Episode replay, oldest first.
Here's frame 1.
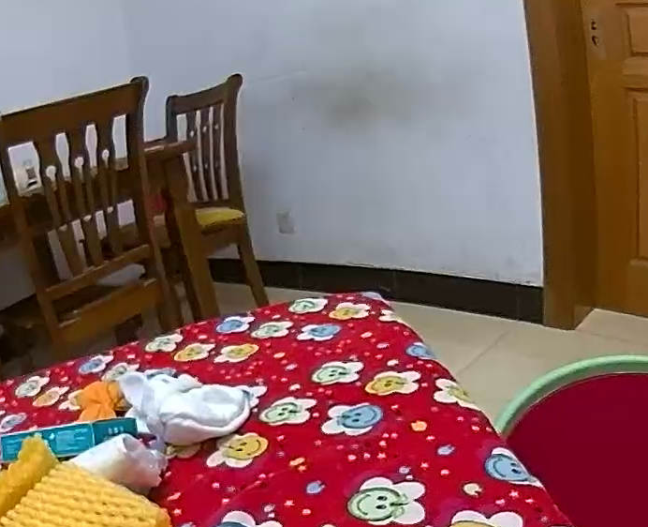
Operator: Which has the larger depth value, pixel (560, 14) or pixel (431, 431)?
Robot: Pixel (560, 14) is more distant.
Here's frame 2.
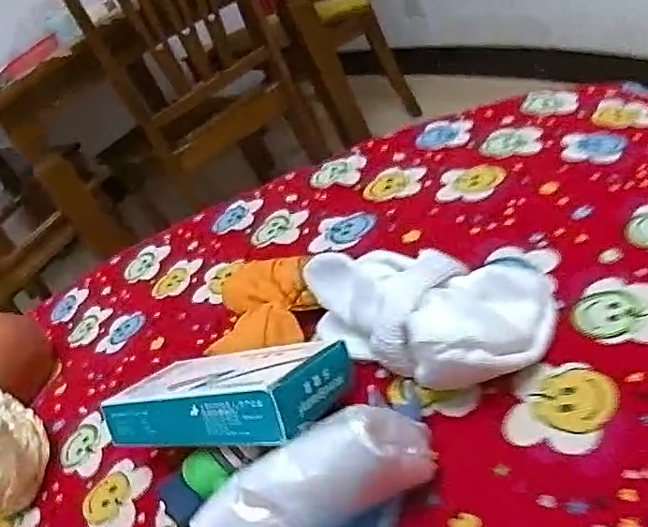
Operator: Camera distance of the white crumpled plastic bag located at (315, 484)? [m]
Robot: I'd estimate 0.14 meters.
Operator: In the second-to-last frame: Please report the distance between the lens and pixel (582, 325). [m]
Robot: Its depth is about 1.72 meters.
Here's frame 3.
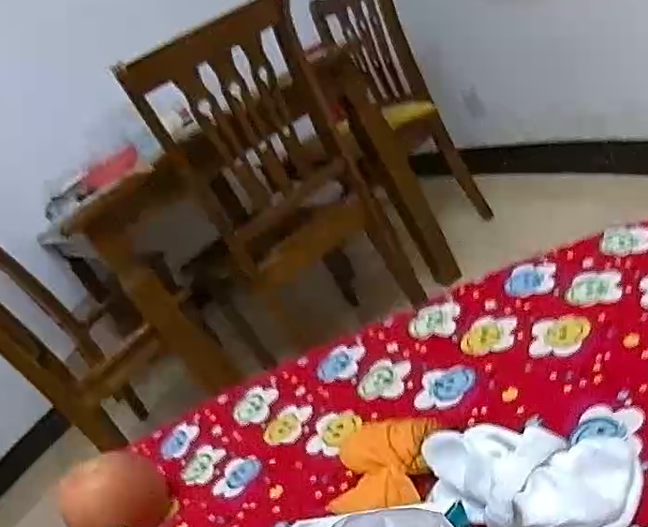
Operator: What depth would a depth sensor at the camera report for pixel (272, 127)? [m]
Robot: Estimated at 1.24 meters.
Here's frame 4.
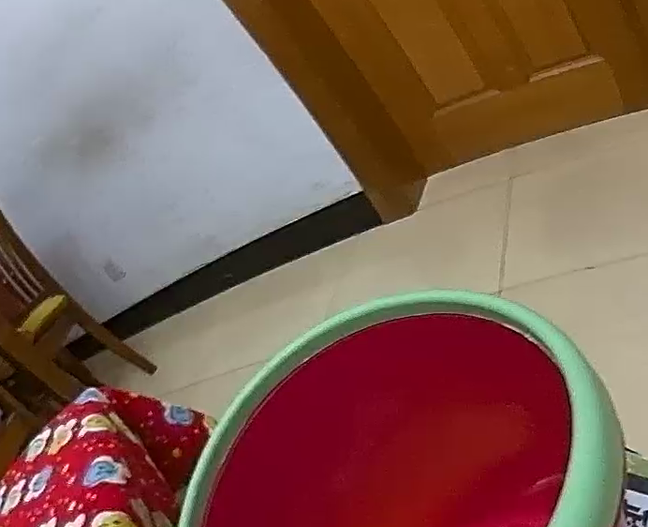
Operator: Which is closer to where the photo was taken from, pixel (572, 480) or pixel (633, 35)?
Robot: Pixel (572, 480) is closer to the camera.
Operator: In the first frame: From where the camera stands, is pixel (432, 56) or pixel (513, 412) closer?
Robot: Pixel (513, 412) is closer to the camera.
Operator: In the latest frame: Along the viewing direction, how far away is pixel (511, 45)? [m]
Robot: I'd estimate 1.51 meters.
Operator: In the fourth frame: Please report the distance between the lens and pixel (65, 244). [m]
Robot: It's about 2.23 meters away.
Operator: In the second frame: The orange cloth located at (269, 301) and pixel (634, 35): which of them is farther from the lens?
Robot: Pixel (634, 35), by depth.
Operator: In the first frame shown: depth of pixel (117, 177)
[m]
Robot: I'd say 1.42 meters.
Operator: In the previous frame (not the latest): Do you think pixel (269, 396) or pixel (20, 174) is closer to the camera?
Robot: Pixel (269, 396) is the nearer one.
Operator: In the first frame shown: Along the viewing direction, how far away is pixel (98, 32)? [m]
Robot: The camera is 2.70 meters from pixel (98, 32).
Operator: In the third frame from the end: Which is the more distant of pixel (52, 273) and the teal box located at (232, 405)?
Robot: The farther one is pixel (52, 273).
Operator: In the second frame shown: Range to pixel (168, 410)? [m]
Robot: About 0.19 meters.
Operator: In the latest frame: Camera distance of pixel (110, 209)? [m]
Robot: About 2.05 meters from the camera.
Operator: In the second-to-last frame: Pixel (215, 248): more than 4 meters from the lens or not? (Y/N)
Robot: N
